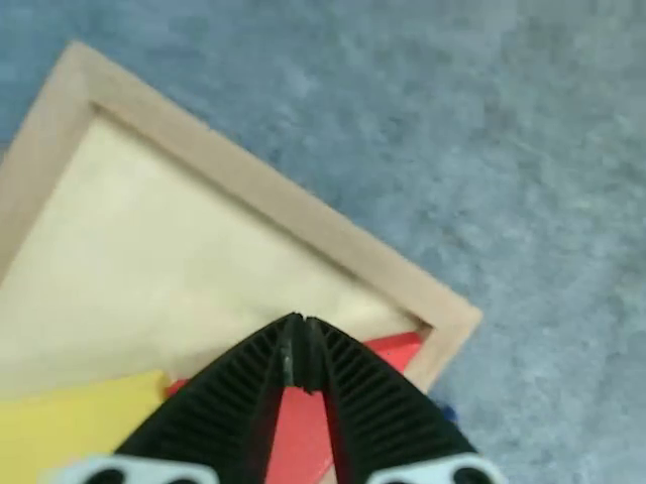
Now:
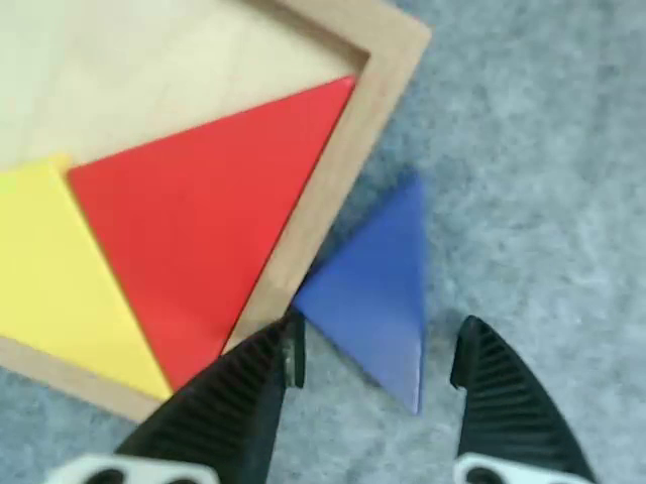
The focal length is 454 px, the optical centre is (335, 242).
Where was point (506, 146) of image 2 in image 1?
[530, 402]
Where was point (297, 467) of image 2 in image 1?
out of view
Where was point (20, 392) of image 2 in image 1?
out of view
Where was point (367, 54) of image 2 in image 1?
[433, 328]
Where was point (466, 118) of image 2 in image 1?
[501, 378]
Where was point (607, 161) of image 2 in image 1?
[607, 422]
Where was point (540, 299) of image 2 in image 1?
out of view
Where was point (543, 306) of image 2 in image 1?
out of view
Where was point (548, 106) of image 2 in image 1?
[567, 376]
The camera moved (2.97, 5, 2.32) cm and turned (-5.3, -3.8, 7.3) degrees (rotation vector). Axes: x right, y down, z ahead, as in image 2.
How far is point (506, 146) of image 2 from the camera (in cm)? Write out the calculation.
In image 1: (530, 402)
Lens distortion: small
With the camera's turn undone = (530, 402) rotated by (5.3, 3.8, -7.3) degrees = (578, 333)
Shift in y = 333 - 146 = 187 px
Pixels from centre = 333 - 242 = 91 px
Depth = (focal length * move down - pixels from centre * move ahead) / shift = (454 * 5 - 91 * 2.32) / 187 = (2270 - 211.12) / 187 = 2058.88 / 187 = 11.0 cm
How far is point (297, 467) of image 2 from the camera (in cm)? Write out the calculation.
In image 1: out of view, so can't triangulate
Depth ≈ 13.9 cm
